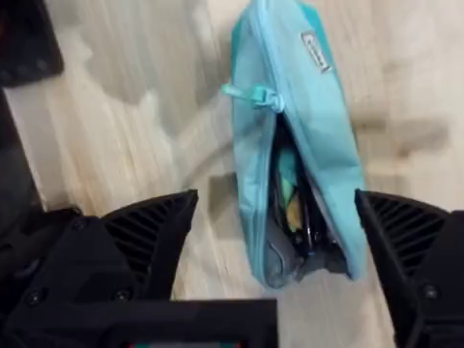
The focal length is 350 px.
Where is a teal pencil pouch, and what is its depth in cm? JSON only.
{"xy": [319, 155], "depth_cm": 24.7}
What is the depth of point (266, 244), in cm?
27.4
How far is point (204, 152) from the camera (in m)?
0.34
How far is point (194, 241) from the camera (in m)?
0.36
